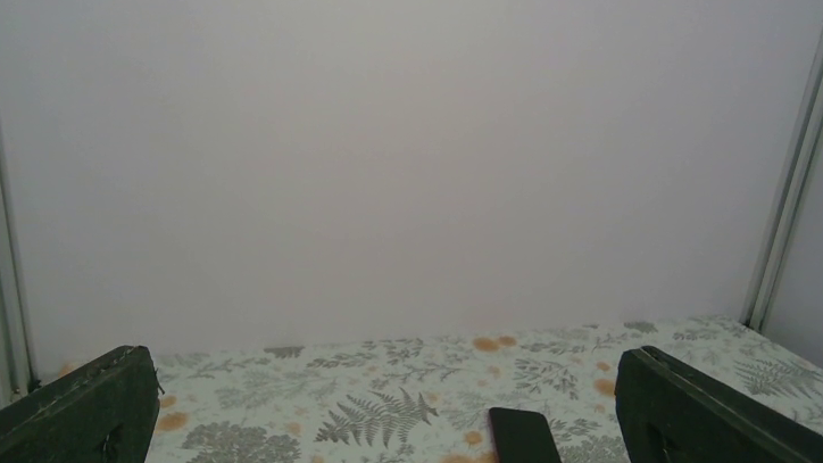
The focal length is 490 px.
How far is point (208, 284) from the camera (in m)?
0.679
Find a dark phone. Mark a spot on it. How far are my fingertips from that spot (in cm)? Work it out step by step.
Where the fingertips would meet: pixel (387, 373), depth ≈ 9.5 cm
Dark phone: pixel (525, 446), depth ≈ 55.3 cm
Ahead = object depth - fingertip depth = 55.3 - 9.5 = 45.8 cm
Right of the fingertips ≈ 16.5 cm
Down from the fingertips ≈ 24.9 cm
Total distance = √(ahead² + right² + down²) = √(45.8² + 16.5² + 24.9²) = 54.7 cm
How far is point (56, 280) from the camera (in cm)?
63.2
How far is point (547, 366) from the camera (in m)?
0.719
